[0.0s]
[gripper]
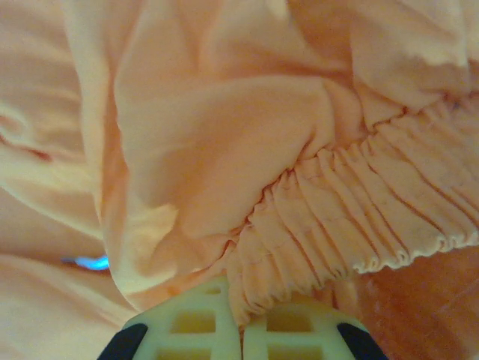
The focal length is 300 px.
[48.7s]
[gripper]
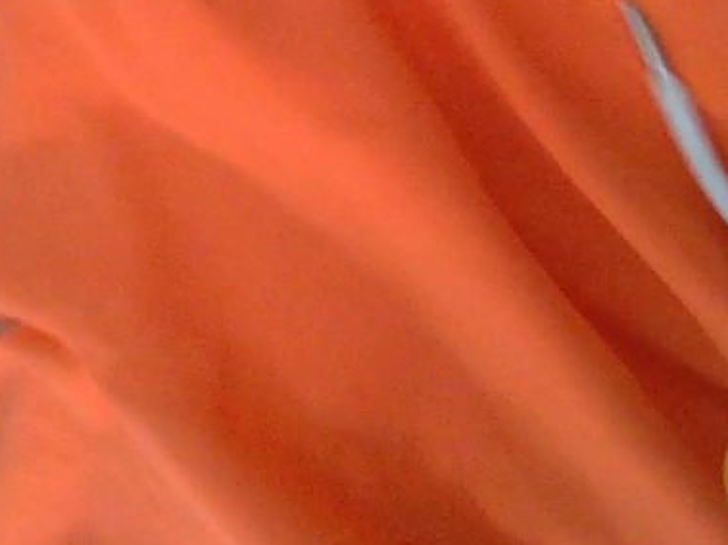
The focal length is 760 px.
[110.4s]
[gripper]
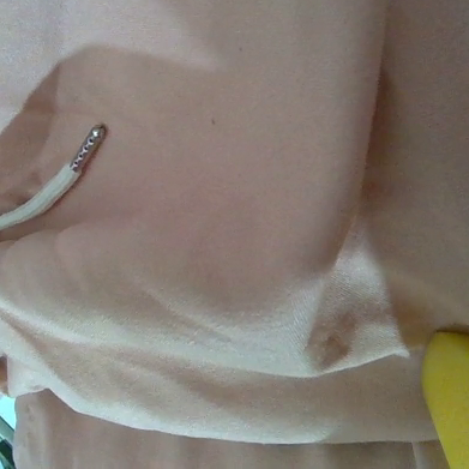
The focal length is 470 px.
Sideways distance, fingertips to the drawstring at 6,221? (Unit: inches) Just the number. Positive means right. -2.3
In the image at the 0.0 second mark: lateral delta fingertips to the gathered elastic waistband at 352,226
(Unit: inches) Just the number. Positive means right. 1.2
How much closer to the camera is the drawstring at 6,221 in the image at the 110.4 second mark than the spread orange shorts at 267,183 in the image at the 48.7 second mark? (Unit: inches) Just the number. 3.2
